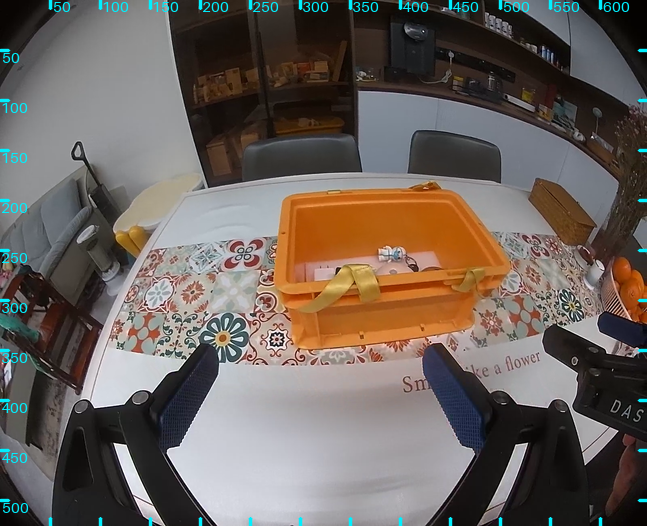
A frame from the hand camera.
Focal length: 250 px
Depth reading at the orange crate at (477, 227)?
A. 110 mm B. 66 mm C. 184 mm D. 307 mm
D.
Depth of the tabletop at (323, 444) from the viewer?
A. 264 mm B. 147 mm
A.
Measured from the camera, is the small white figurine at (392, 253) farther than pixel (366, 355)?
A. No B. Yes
B.
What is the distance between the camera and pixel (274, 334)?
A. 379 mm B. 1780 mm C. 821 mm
A.
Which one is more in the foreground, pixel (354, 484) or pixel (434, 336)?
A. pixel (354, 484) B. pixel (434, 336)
A.
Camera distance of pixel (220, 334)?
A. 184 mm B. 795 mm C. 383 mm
C.
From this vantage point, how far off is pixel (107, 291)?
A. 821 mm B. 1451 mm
B.
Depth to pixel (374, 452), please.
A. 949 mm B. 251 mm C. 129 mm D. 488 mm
B.
